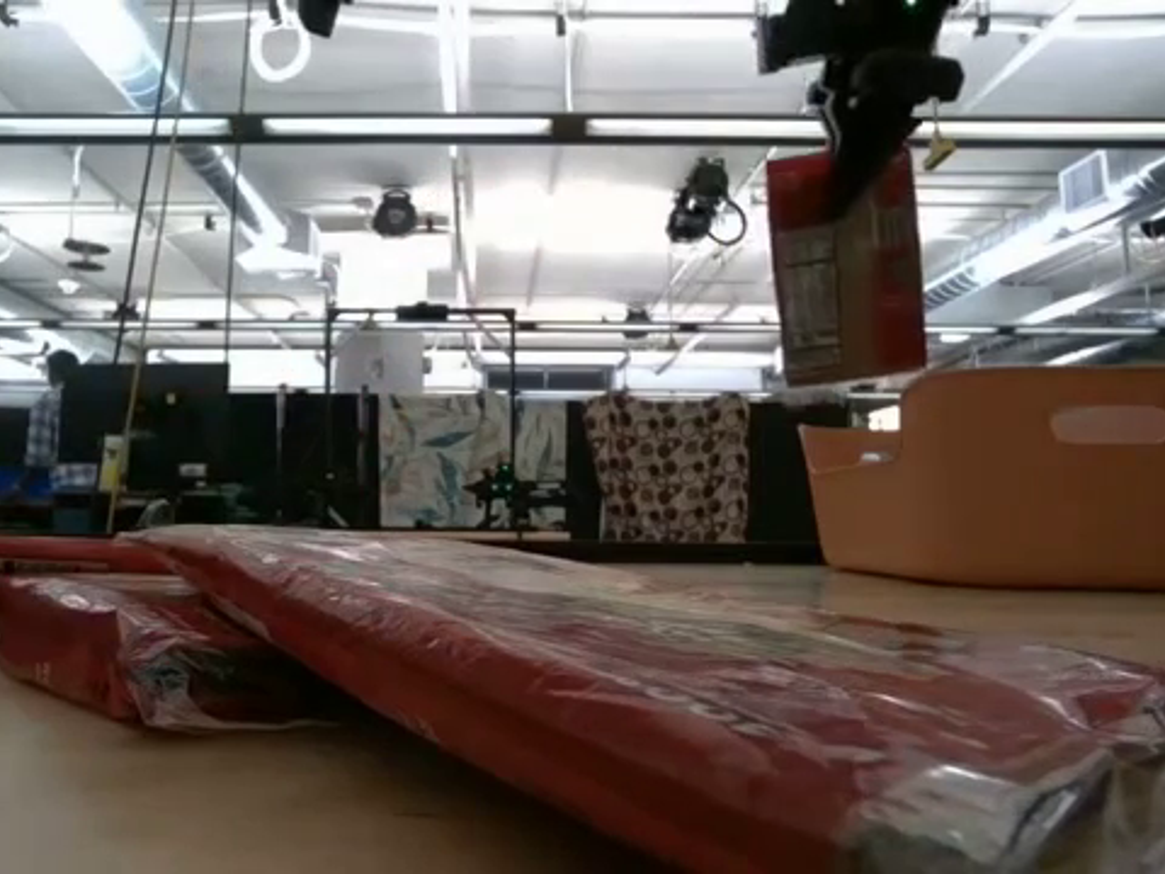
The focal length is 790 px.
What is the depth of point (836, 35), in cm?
50.9
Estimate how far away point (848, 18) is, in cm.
50.8
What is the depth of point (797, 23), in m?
0.499
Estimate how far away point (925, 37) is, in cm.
50.2
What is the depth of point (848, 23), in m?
0.507
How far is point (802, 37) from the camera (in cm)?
50.1
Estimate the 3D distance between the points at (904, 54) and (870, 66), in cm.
1.8
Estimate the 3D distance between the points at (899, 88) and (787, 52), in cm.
9.3
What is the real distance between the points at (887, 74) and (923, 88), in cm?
2.2
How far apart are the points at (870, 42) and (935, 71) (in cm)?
7.7
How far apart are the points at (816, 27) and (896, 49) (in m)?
0.064
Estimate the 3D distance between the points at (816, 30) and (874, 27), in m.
0.042
